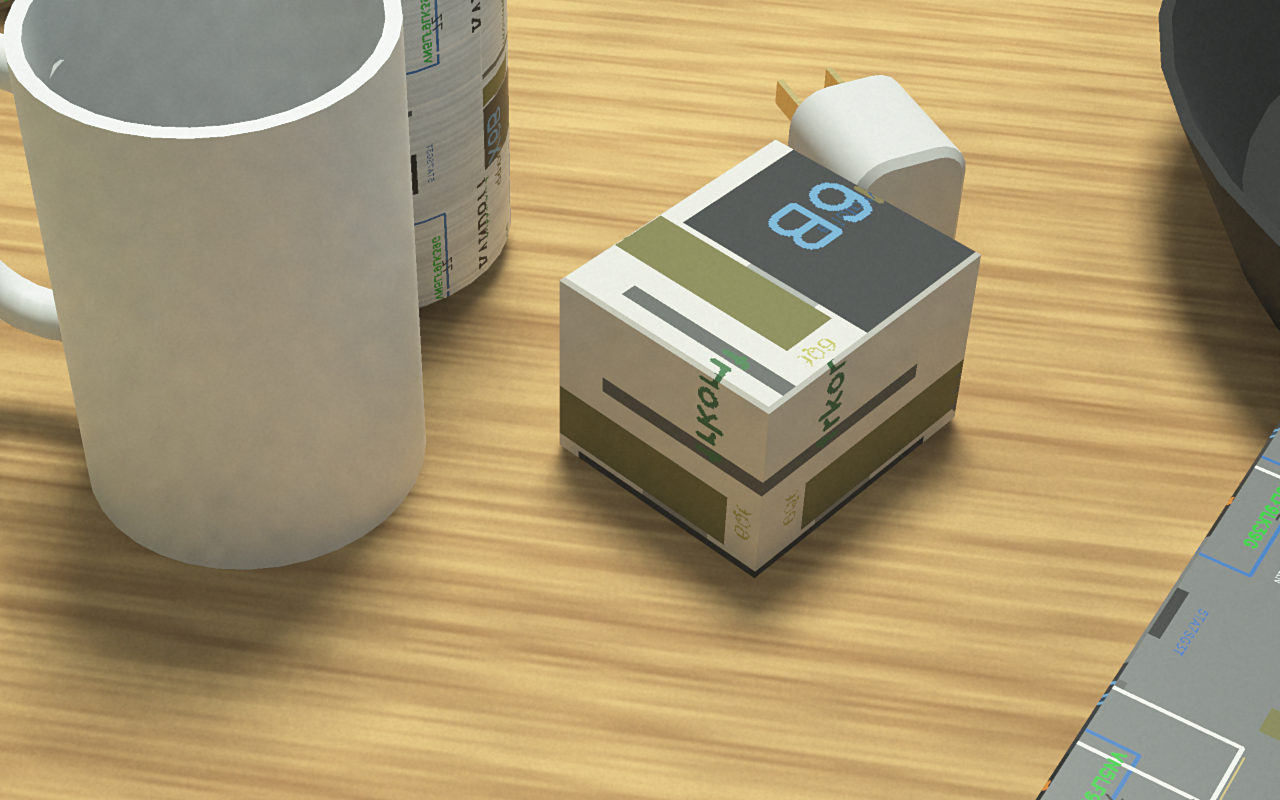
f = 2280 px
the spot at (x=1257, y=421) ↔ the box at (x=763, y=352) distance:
12 cm
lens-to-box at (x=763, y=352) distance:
43 cm
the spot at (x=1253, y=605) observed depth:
37 cm
